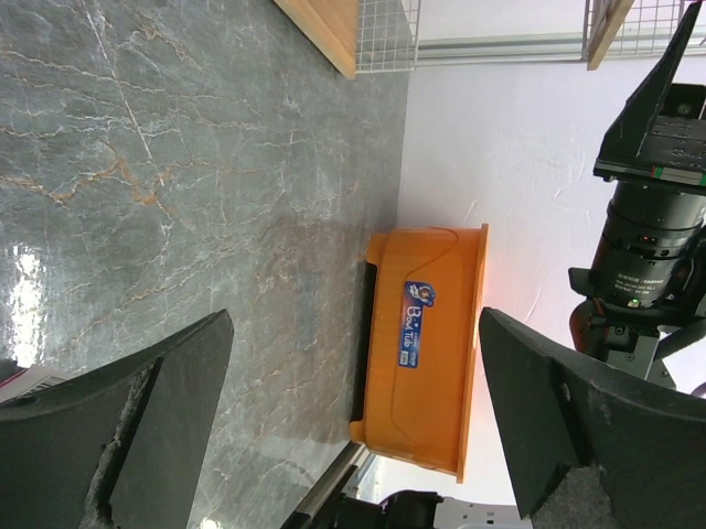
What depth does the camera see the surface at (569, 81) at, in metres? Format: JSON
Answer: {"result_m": 0.776}
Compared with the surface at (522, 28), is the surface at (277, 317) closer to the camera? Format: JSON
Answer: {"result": true}
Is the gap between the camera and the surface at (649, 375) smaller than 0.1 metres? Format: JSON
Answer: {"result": false}
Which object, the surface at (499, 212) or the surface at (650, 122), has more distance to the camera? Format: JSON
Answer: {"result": "surface at (499, 212)"}
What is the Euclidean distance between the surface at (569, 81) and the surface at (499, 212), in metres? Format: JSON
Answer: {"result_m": 0.265}
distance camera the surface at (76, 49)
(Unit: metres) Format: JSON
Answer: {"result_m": 0.179}
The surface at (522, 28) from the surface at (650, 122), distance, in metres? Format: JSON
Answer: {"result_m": 0.620}
